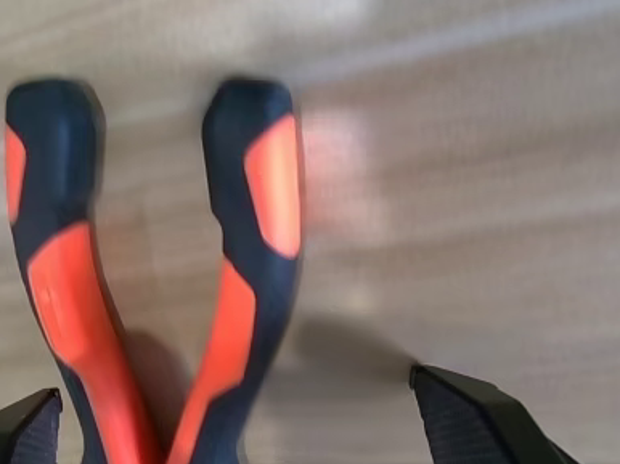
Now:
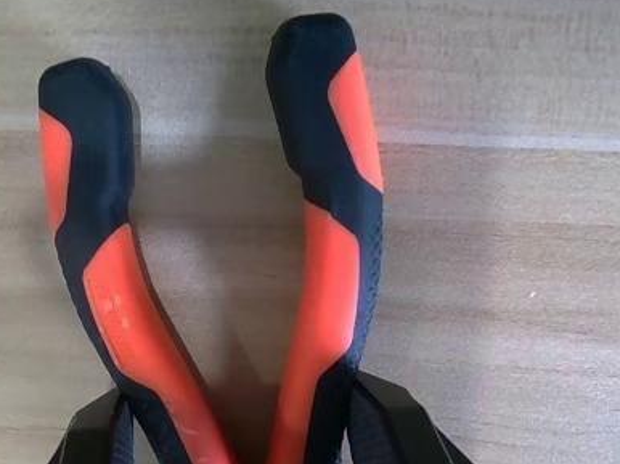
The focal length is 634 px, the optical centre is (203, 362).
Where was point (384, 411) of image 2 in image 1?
on the gripper
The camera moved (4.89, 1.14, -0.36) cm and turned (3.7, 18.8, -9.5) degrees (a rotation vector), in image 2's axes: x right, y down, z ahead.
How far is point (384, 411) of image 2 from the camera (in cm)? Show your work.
Same point in image 1: it moves with the camera, so can't triangulate
Depth by eye ≈ 10.6 cm
